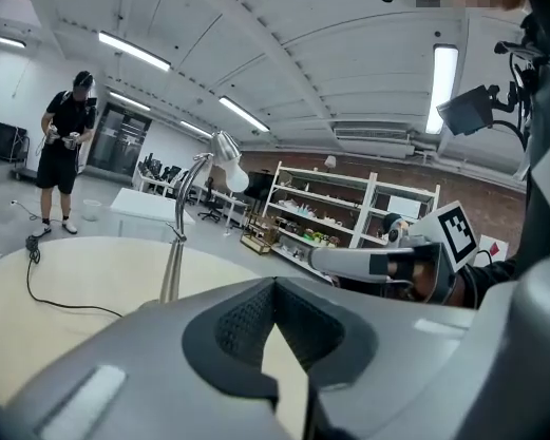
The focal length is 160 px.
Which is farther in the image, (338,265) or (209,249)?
(209,249)

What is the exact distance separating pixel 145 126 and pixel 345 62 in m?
6.091

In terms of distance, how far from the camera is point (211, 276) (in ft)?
2.002

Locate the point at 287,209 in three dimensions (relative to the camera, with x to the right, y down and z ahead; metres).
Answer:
(0.263, -0.218, 3.295)

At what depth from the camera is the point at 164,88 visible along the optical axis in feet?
8.548

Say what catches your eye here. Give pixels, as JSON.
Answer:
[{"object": "lamp", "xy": [175, 242]}]

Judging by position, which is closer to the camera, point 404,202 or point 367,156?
point 404,202

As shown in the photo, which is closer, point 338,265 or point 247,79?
point 338,265

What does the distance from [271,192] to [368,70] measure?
2.871 meters

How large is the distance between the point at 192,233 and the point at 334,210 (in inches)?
115.57

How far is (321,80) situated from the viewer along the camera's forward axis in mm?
1683

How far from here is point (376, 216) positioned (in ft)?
8.909

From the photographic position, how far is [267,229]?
3600 mm

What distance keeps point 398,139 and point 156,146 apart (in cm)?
651.1

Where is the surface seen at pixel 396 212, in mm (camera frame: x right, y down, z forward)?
(1830, -73, 2065)

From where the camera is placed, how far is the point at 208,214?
4.520m

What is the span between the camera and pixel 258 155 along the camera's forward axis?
5.009 meters

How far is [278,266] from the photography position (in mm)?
2886
